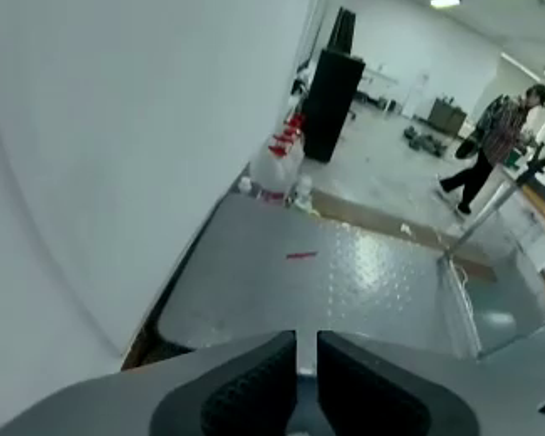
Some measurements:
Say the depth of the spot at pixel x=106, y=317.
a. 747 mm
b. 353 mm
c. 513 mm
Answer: c
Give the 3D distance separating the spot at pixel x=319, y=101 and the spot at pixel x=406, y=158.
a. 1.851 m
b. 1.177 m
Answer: a
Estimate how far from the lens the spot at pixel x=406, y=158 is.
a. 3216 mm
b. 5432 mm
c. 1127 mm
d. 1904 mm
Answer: a
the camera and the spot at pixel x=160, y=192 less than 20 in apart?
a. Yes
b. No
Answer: b
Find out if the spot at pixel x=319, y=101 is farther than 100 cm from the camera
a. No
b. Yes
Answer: b
